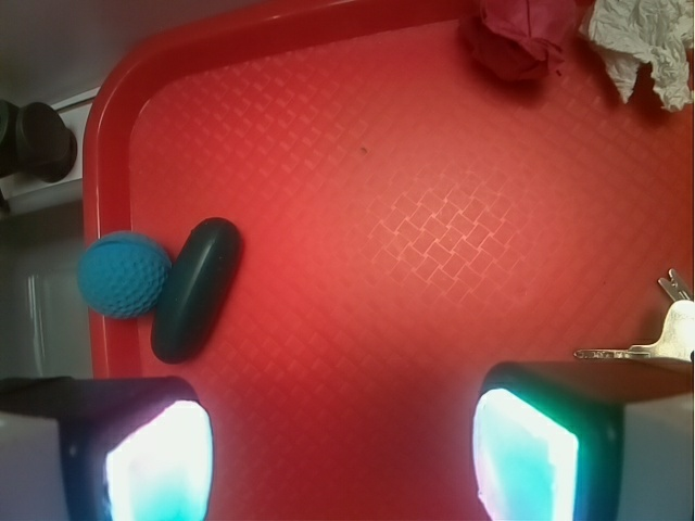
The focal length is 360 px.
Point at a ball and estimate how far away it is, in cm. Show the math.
Pixel: (124, 268)
Opposite edges: (104, 315), (137, 234)
Span in pixels = √((137 − 104)² + (315 − 234)²) = 87 px
Physical span ≈ 4.1 cm
Distance from the camera = focal length × physical span / span in pixels = 360 × 4.1 / 87 = 17.0 cm
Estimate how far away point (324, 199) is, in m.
0.173
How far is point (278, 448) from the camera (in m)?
0.172
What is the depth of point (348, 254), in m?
0.169
